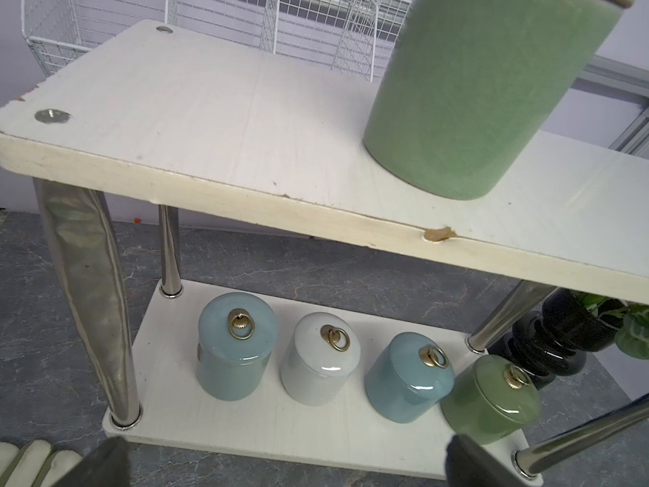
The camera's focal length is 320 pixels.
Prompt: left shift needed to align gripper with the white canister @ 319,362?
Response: No.

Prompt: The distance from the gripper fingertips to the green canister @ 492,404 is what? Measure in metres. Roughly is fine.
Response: 0.35 m.

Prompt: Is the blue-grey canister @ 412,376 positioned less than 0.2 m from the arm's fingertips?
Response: No.

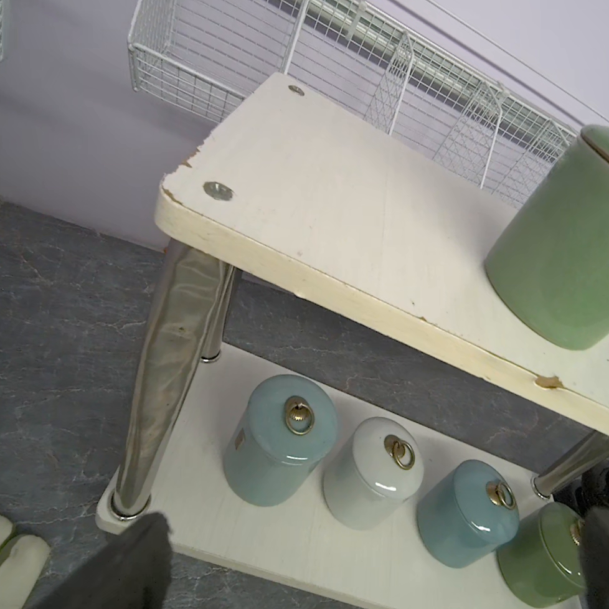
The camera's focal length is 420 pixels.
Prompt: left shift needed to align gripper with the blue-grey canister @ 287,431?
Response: Yes.

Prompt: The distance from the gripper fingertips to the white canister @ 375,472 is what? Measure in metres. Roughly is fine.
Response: 0.28 m.

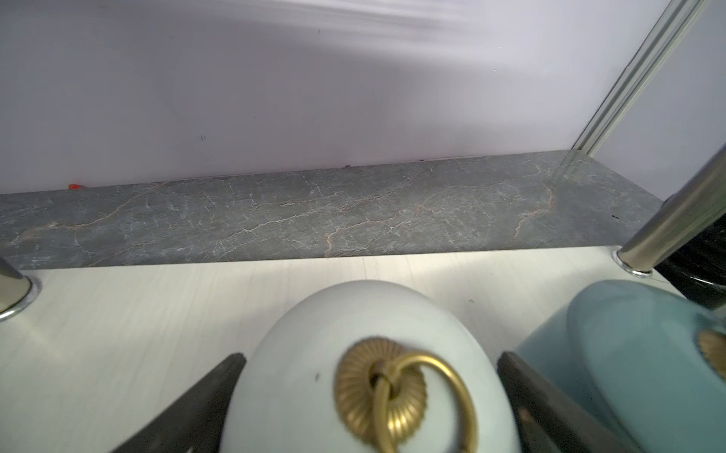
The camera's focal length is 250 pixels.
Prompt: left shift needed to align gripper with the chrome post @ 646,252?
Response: No.

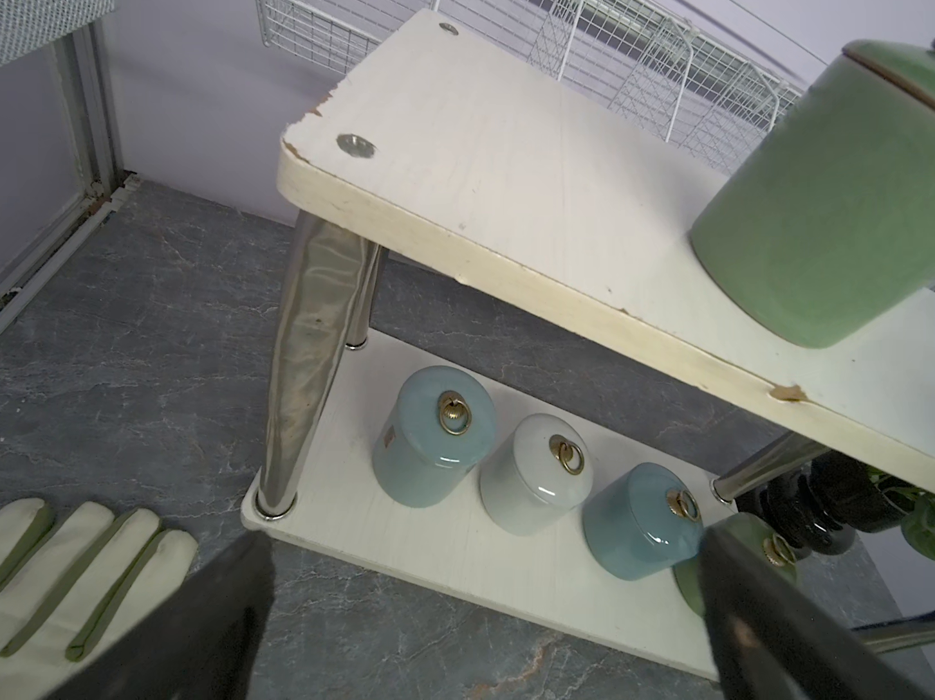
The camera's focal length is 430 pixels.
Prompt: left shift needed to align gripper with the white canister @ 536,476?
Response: No.

